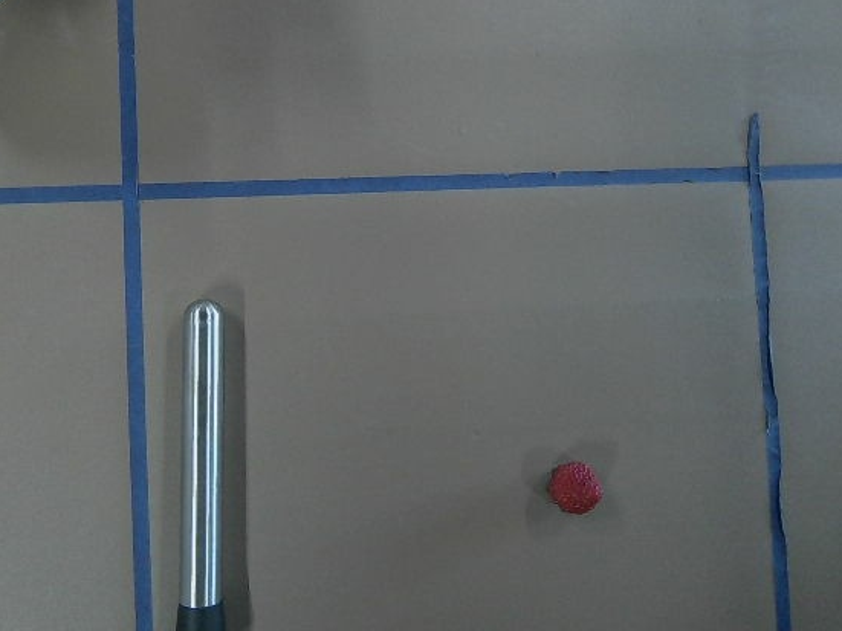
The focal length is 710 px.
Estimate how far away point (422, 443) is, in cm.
43.9
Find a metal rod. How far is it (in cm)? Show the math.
Location: (200, 588)
Opposite edges: (182, 454), (220, 454)
Apparent size = 220 − 182 = 38 px
Physical size ≈ 2.2 cm
Depth = focal length × physical size / apparent size = 710 × 2.2 / 38 = 41.1 cm
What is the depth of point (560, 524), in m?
0.444
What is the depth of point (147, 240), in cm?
43.0
